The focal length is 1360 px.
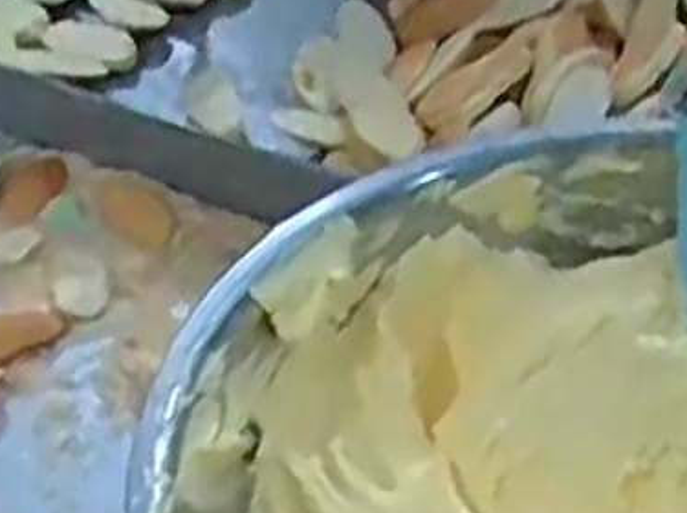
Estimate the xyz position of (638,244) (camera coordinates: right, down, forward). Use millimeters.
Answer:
(142, -6, 666)

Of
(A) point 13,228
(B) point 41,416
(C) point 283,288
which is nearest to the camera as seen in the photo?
(C) point 283,288

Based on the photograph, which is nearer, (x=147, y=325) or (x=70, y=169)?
(x=147, y=325)

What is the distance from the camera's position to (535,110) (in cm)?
86.8

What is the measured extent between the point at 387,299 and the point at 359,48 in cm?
36.2

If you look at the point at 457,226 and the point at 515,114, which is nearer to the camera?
the point at 457,226

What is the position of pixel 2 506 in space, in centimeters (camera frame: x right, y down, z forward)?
(-17.1, 12.5, 67.8)

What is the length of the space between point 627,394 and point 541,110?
0.285 meters

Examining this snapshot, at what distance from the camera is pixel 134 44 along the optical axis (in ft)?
3.334

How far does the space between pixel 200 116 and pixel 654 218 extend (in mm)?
379

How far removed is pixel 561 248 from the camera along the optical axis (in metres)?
0.671

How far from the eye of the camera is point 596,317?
0.630 m

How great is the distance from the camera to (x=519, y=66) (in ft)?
2.793

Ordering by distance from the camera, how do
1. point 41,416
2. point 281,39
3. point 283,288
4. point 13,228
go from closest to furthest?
point 283,288
point 41,416
point 13,228
point 281,39

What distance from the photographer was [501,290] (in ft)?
2.140

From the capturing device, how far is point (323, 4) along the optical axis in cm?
104.0

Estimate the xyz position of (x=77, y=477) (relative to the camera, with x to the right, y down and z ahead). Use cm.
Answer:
(-13.4, 11.2, 68.5)

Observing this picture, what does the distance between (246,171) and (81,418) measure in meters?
0.194

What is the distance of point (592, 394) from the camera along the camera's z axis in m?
0.627

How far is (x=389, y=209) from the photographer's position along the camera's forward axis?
0.638m

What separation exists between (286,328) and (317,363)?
40 millimetres

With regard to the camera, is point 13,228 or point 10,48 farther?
point 10,48

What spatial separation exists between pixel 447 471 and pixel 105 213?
13.07 inches
